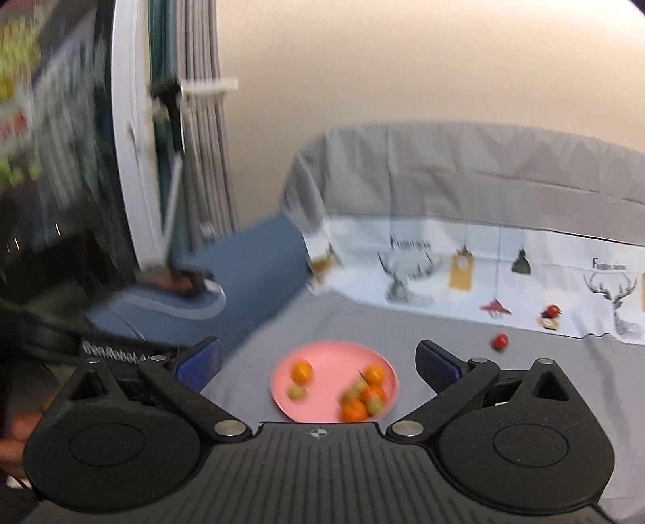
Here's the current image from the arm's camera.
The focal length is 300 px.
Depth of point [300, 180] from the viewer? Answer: 863 mm
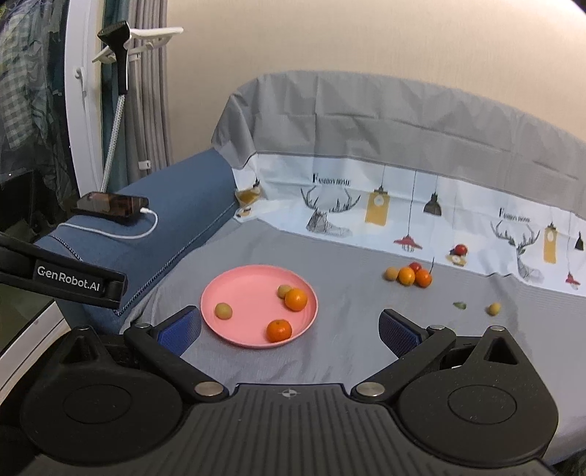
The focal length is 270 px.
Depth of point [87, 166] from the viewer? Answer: 934 mm
